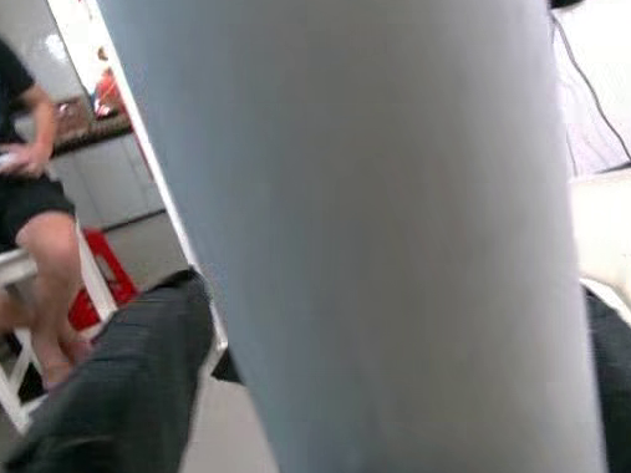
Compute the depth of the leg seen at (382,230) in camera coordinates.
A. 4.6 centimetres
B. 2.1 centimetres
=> A.
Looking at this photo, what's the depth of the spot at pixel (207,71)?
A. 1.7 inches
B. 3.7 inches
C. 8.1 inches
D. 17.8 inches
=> A.
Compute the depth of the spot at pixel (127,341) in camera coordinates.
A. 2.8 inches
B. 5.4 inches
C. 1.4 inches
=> A.
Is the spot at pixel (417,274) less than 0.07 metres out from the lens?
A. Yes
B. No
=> A.
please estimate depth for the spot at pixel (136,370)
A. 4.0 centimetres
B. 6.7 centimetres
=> B.
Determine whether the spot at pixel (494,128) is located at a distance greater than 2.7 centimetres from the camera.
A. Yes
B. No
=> A.
